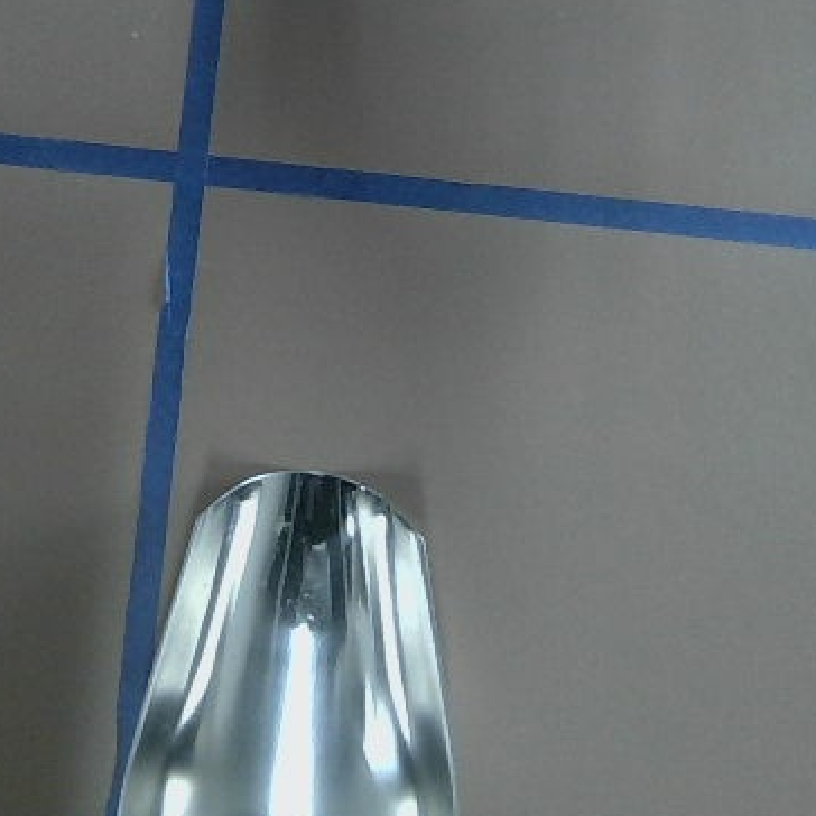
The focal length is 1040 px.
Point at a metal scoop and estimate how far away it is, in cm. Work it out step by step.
Position in the image: (292, 691)
Edge pixels: (155, 660), (440, 660)
Apparent size = 440 - 155 = 285 px
Actual size ≈ 8.9 cm
Distance = focal length × actual size / apparent size = 1040 × 8.9 / 285 = 32.5 cm
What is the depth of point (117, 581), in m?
0.337
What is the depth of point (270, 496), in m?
0.331
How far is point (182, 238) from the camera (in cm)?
33.9
